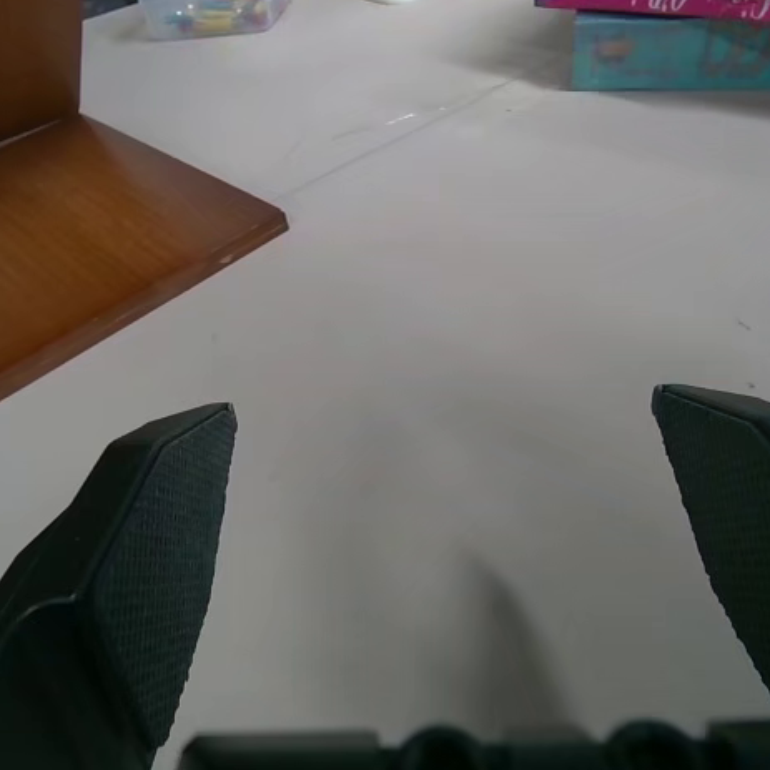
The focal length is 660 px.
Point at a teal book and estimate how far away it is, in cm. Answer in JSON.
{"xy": [624, 54], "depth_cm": 33.4}
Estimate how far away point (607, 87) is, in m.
0.352
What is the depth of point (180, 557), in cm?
7.9
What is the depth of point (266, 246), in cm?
27.1
